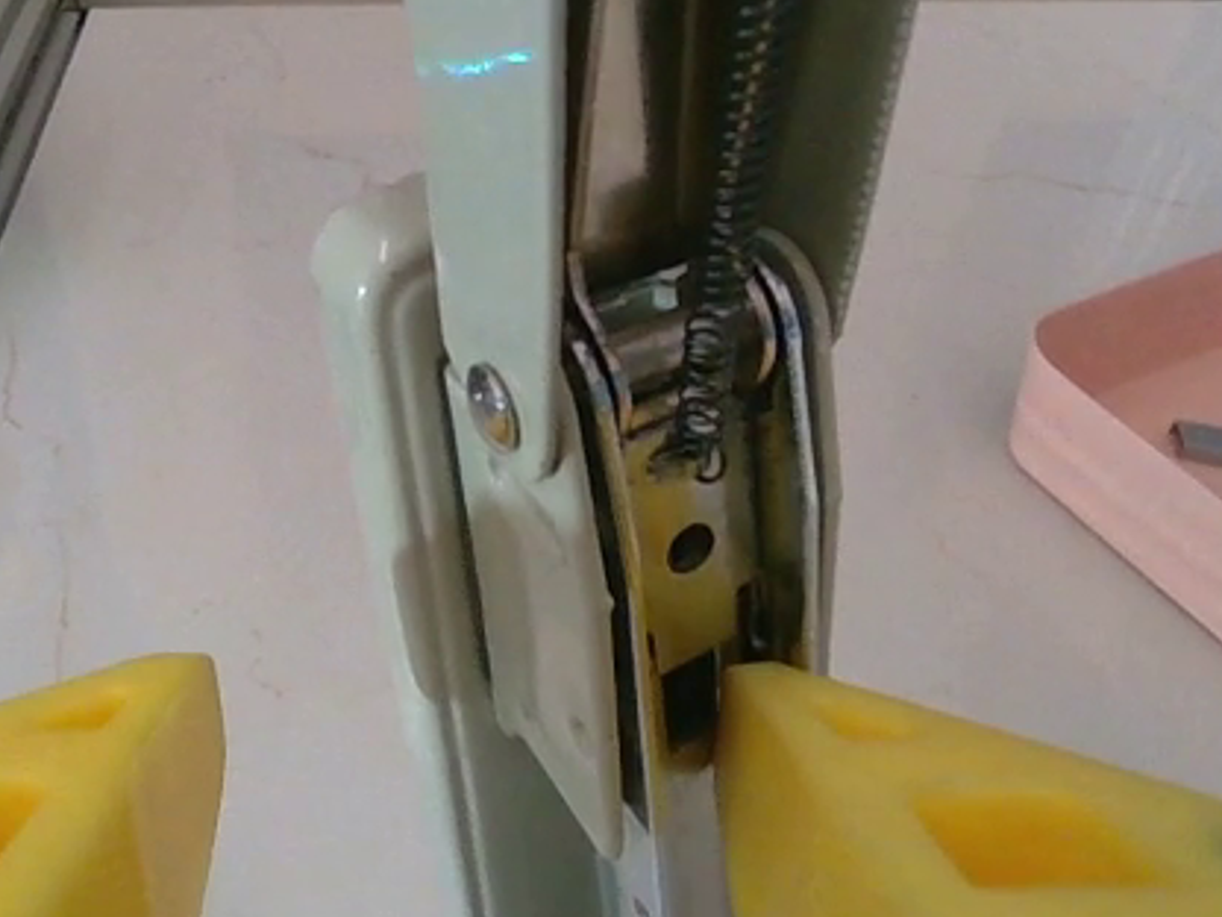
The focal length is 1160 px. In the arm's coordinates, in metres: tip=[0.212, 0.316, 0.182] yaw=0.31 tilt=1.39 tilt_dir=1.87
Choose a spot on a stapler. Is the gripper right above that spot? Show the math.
Stapler: at (506, 183)
Spot straight below the gripper: (472, 712)
Gap right in the picture ≈ -0.001 m
Gap up in the picture ≈ 0.003 m
Picture right, in the arm's axes = (cos(yaw), sin(yaw)) = (cos(0.31), sin(0.31)) = (0.952, 0.305)
Picture up, in the arm's axes = (-sin(yaw), cos(yaw)) = (-0.305, 0.952)
Move = gap right · picture right + gap up · picture up = -0.001 · (0.952, 0.305) + 0.003 · (-0.305, 0.952) = (-0.002, 0.003) m
Goal = tip + move = (0.212, 0.316) + (-0.002, 0.003) = (0.210, 0.319) m
Distance to move = √((-0.002)² + 0.003²) = 0.004 m
Lined up (within 0.02 m)? 0.004 < 0.02, so yes
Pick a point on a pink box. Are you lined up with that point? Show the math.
Pink box: at (1197, 492)
Spot straight below the gripper: (472, 712)
Gap right in the picture ≈ 0.192 m
Gap up in the picture ≈ 0.151 m
Picture right, in the arm's axes = (cos(yaw), sin(yaw)) = (cos(0.31), sin(0.31)) = (0.952, 0.305)
Picture up, in the arm's axes = (-sin(yaw), cos(yaw)) = (-0.305, 0.952)
Move = gap right · picture right + gap up · picture up = 0.192 · (0.952, 0.305) + 0.151 · (-0.305, 0.952) = (0.137, 0.202) m
Goal = tip + move = (0.212, 0.316) + (0.137, 0.202) = (0.349, 0.518) m
Distance to move = √(0.137² + 0.202²) = 0.244 m
Lined up (within 0.02 m)? 0.244 ≥ 0.02, so no
